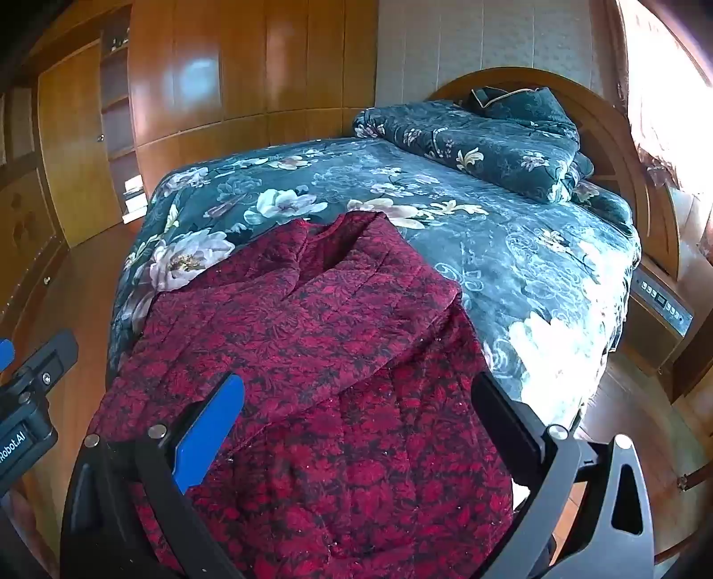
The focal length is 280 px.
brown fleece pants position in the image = No brown fleece pants visible
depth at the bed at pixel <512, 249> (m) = 0.470
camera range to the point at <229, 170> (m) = 0.834
